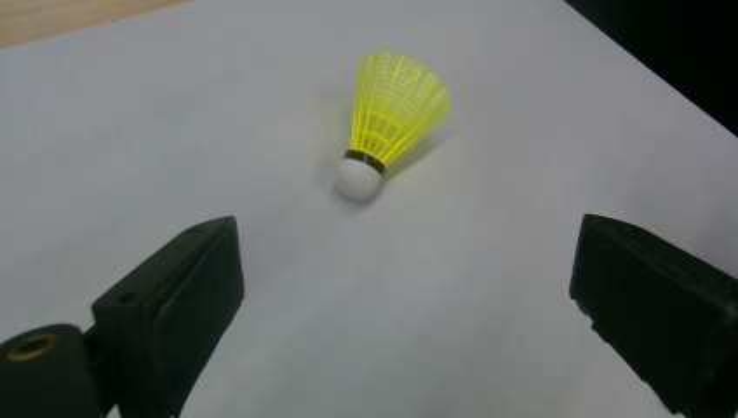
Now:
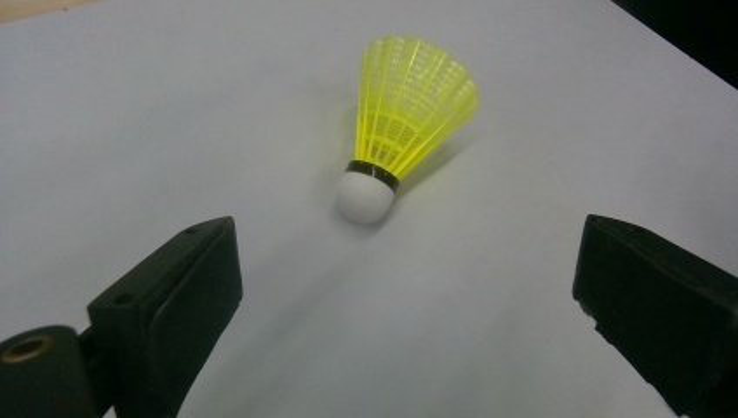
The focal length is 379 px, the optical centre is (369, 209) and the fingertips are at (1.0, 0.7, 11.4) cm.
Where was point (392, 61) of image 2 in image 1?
[381, 72]
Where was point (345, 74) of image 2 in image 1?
[343, 78]
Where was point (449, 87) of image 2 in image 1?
[426, 94]
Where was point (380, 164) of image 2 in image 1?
[370, 153]
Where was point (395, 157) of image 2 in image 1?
[383, 148]
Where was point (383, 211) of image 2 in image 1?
[373, 191]
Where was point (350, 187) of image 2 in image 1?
[347, 171]
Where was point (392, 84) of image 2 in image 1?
[381, 90]
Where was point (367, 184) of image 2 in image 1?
[360, 169]
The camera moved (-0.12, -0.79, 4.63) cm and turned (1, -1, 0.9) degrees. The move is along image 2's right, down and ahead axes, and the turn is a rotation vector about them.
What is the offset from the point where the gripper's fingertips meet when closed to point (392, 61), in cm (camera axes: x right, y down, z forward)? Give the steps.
Same point in image 1: (381, 72)
Lens distortion: small
Corrected for the turn = (381, 72) rotated by (-1, 1, -0.9) degrees = (385, 79)
Parallax in y = 79 − 61 = 18 px
Pixels from centre = 79 − 209 = -130 px
Depth = (focal length × move down − pixels from centre × move ahead) ÷ parallax = (379 × (-0.79) − (-130) × 4.63) ÷ 18 = (-299.41 − (-601.9)) ÷ 18 = 302.49 ÷ 18 = 16.8 cm
Right of the camera = (x − centre x) × depth ÷ focal length = (392 − 369) × 16.8 ÷ 379 = 1.0 cm
Down from the camera = (y − centre y) × depth ÷ focal length = (61 − 209) × 16.8 ÷ 379 = -6.6 cm
Offset = (right, down, depth) − fingertips = (1.0, -6.6, 16.8) − (1.0, 0.7, 11.4) = (0.0, -7.3, 5.4) cm
Between the fingers? no
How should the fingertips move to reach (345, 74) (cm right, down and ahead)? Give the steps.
Same point in image 1: (343, 78)
Lens distortion: small, but the point shifts too little to triangulate reliably
Depth ≈ 23.1 cm
Right of the camera = (x − centre x) × depth ÷ focal length = (345 − 369) × 23.1 ÷ 379 = -1.5 cm
Down from the camera = (y − centre y) × depth ÷ focal length = (74 − 209) × 23.1 ÷ 379 = -8.2 cm
Offset = (right, down, depth) − fingertips = (-1.5, -8.2, 23.1) − (1.0, 0.7, 11.4) = (-2.5, -8.9, 11.7) cm
Between the fingers? no
